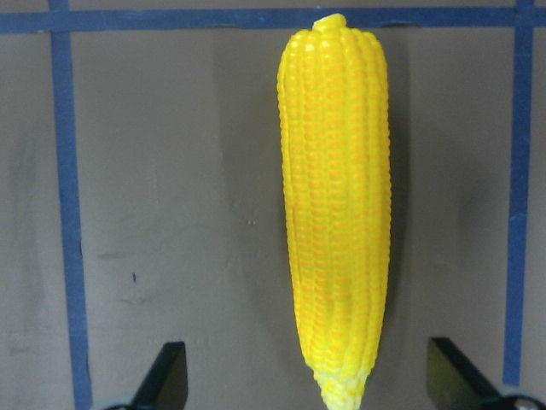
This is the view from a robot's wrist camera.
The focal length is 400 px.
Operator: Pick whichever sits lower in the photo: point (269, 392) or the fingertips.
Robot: Point (269, 392).
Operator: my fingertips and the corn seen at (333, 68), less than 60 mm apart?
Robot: Nope.
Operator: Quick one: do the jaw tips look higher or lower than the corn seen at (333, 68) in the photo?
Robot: Lower.
